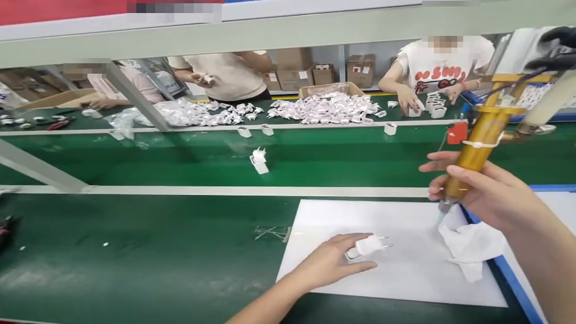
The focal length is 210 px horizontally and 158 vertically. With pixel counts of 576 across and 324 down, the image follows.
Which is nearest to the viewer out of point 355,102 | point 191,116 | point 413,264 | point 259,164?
point 413,264

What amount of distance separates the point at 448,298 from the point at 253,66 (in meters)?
1.24

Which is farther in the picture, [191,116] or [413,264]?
[191,116]

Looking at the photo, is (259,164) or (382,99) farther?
(382,99)

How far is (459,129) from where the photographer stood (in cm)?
18.9

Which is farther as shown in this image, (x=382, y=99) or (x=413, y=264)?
(x=382, y=99)

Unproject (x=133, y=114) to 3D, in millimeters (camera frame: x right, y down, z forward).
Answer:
(-639, -259, 1090)

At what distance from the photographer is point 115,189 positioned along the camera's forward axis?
0.72m

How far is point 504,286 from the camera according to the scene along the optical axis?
0.25m

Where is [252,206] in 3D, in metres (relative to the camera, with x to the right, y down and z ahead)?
(-0.085, 0.149, 0.544)

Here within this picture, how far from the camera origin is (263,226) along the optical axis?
19.22 inches

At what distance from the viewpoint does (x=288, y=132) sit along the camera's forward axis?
0.88 metres

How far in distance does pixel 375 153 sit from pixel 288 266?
0.55m

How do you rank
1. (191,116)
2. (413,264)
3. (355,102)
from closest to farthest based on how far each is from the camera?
(413,264), (355,102), (191,116)

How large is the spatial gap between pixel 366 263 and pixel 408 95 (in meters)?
0.83

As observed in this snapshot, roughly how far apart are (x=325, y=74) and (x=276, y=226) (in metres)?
2.93

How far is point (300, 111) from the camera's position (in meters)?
0.95

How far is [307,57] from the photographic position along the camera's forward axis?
9.437 ft

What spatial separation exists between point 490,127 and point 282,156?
0.68m

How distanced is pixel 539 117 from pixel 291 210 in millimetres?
460

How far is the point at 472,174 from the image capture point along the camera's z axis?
178mm

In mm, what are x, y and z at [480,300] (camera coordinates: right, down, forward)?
(290, 282, 248)

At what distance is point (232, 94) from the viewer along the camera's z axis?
120.1cm
